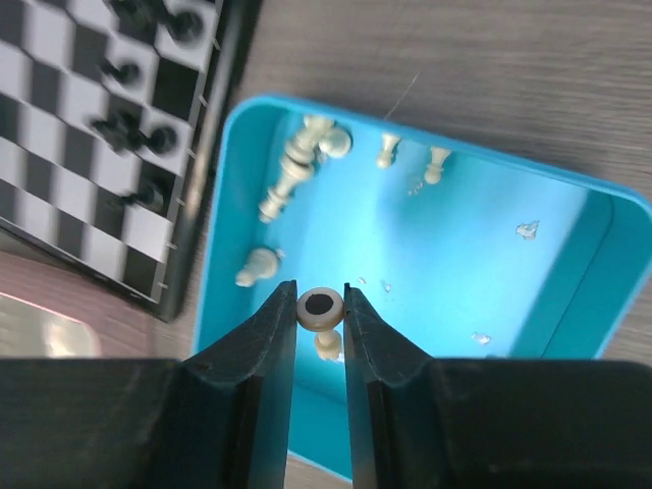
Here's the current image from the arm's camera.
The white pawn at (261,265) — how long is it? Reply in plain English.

Somewhere around 26 millimetres.

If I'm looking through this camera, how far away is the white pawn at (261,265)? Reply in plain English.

It's about 246 millimetres away.

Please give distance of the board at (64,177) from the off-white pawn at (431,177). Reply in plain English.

My estimate is 245 millimetres.

